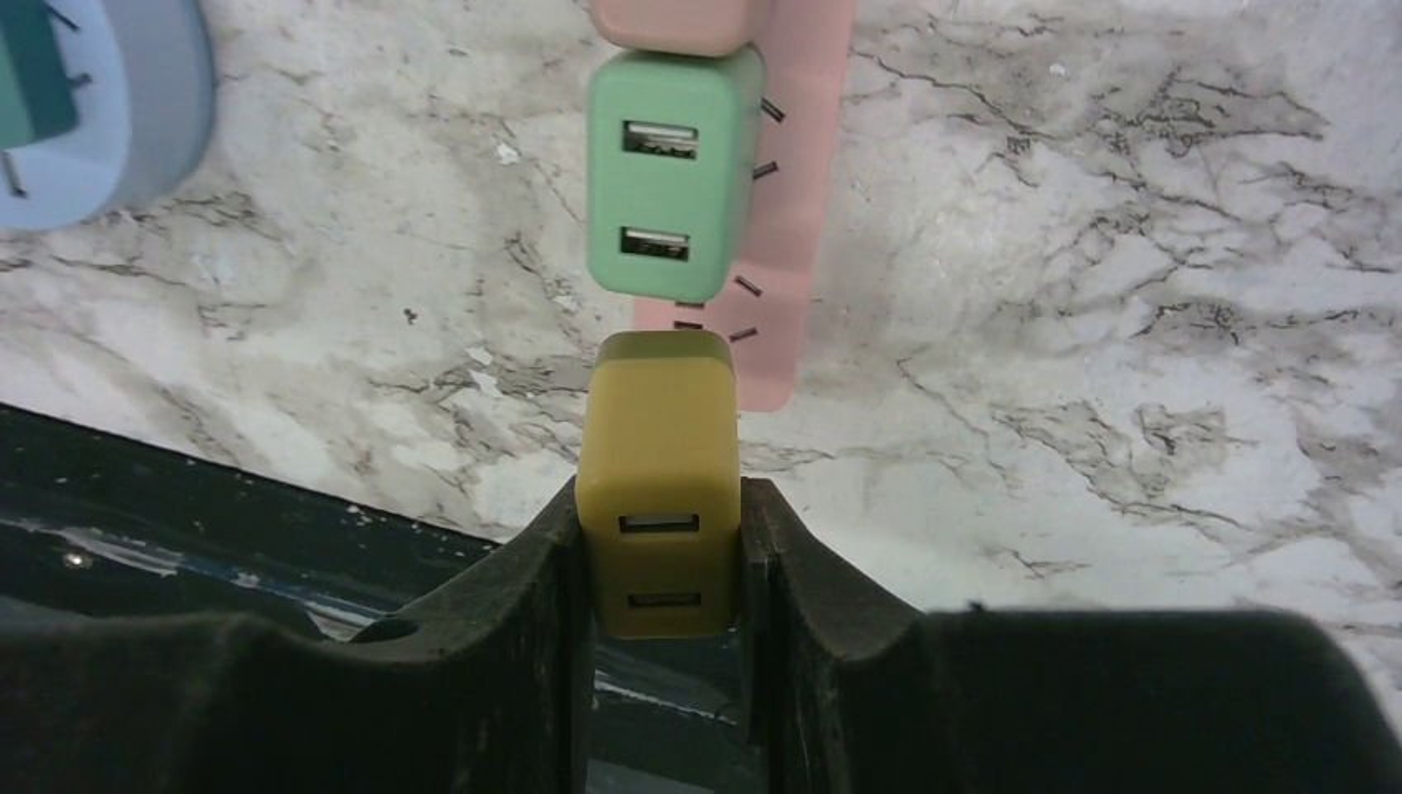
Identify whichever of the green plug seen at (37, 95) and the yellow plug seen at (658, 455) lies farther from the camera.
The green plug
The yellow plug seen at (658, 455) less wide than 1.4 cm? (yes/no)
No
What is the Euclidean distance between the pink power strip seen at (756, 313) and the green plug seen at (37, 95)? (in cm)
17.8 cm
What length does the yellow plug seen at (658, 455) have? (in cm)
5.5 cm
